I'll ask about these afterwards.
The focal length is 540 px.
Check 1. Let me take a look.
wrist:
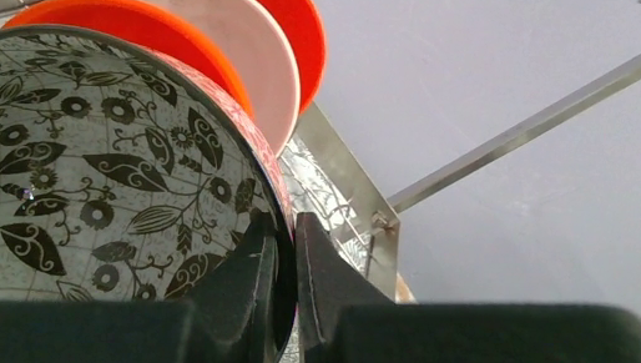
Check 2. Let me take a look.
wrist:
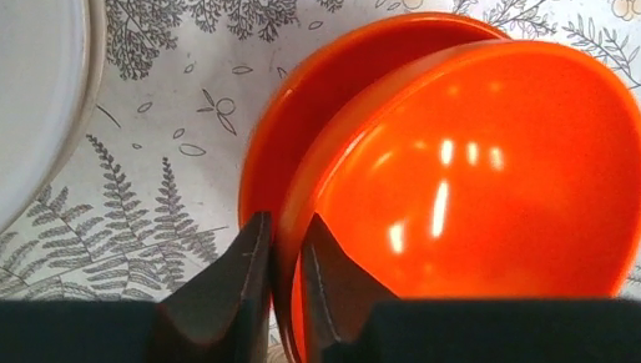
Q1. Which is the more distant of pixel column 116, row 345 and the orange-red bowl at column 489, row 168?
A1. The orange-red bowl at column 489, row 168.

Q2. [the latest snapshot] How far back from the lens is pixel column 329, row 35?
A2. Approximately 20.4 centimeters.

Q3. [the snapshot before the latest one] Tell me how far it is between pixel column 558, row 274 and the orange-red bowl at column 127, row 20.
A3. Approximately 63.0 centimeters.

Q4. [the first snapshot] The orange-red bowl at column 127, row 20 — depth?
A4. Approximately 17.8 centimeters.

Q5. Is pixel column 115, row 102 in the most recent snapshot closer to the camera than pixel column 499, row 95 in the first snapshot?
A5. Yes.

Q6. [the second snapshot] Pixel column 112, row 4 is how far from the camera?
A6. Approximately 17.8 centimeters.

